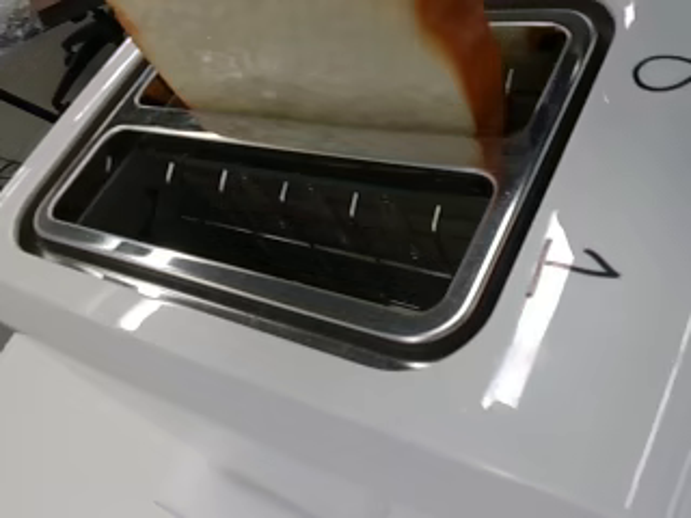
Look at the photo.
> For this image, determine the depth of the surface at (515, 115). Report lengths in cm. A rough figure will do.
18 cm.
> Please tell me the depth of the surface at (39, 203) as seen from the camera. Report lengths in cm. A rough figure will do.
21 cm.
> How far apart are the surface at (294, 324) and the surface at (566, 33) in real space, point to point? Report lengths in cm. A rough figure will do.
10 cm.
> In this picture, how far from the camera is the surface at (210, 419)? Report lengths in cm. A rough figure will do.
16 cm.
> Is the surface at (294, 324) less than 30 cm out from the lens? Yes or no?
Yes.
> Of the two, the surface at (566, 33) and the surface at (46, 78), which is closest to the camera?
The surface at (566, 33).
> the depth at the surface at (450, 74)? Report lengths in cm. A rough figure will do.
15 cm.
